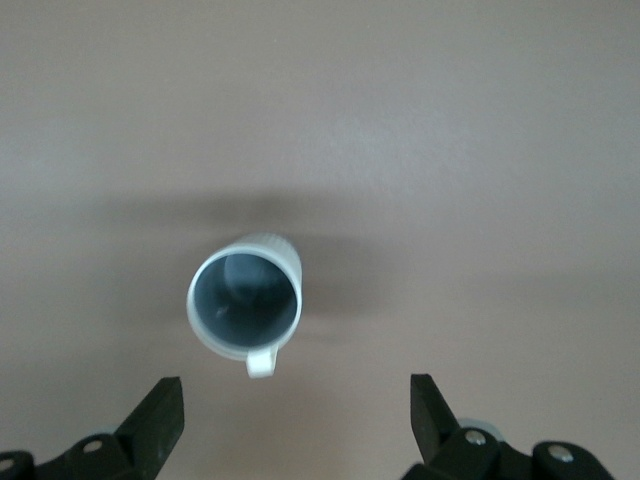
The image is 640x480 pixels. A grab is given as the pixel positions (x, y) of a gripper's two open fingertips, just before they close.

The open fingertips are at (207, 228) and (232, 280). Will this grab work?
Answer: Yes

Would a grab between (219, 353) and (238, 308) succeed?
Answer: Yes

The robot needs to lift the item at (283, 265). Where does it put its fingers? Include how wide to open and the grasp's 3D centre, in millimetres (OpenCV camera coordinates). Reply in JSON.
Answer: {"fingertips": [[221, 362], [252, 305]], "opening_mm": 56, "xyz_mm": [-70, 76, 316]}

